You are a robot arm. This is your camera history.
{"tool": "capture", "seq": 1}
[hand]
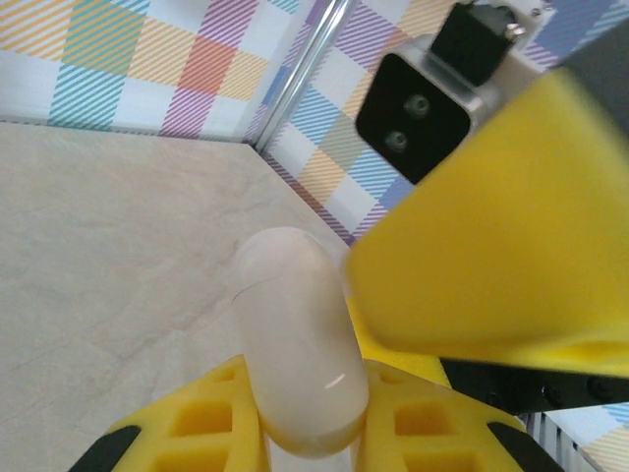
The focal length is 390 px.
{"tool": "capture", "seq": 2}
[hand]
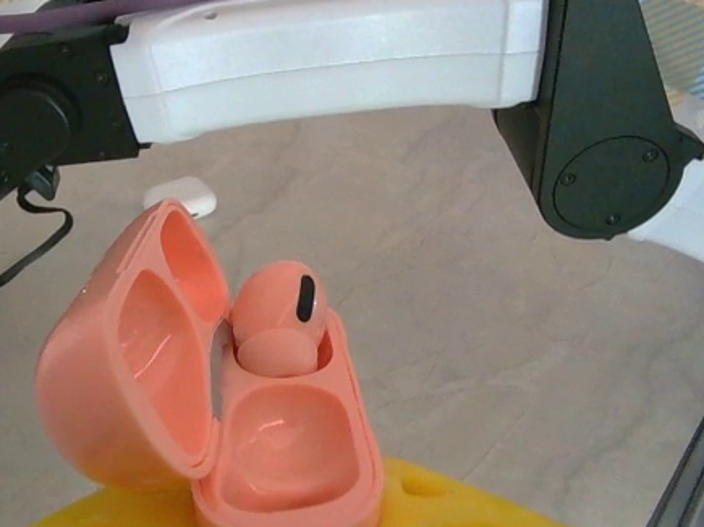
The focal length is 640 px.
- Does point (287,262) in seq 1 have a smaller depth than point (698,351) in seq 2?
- yes
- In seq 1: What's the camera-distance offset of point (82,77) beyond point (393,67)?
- approx. 36.3 cm
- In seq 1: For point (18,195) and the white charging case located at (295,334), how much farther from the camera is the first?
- approx. 32.4 cm
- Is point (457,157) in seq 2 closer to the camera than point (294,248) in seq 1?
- no
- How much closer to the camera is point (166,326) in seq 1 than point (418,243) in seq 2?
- 19.9 cm
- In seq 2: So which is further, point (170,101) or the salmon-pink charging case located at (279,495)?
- point (170,101)
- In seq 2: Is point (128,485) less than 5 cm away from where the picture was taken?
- no
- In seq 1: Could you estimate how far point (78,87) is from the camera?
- approx. 50.7 cm
